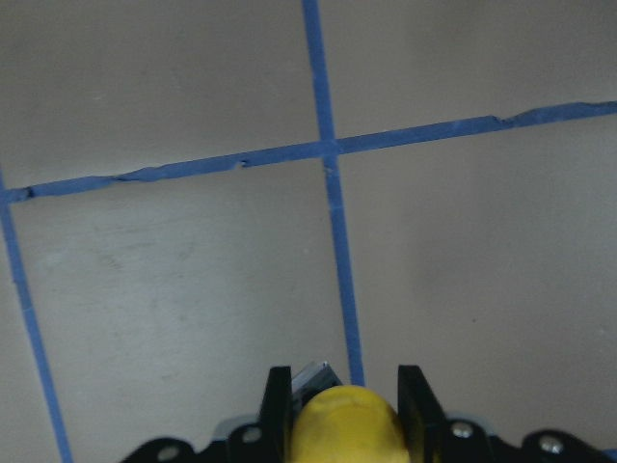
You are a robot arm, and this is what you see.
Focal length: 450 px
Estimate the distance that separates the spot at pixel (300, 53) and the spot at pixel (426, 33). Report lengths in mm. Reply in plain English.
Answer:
The real-world distance between the spot at pixel (300, 53) and the spot at pixel (426, 33) is approximately 79 millimeters.
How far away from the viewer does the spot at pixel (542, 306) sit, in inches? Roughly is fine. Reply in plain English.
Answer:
The spot at pixel (542, 306) has a depth from the camera of 12 inches.
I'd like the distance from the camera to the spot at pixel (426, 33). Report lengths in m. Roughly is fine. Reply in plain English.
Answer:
The estimated depth of the spot at pixel (426, 33) from the camera is 0.27 meters.
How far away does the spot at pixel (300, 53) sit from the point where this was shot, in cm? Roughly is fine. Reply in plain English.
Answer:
From the viewpoint of this photo, the spot at pixel (300, 53) is 28 centimeters away.
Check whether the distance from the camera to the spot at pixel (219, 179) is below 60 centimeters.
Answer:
Yes
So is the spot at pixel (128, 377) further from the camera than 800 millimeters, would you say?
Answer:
No
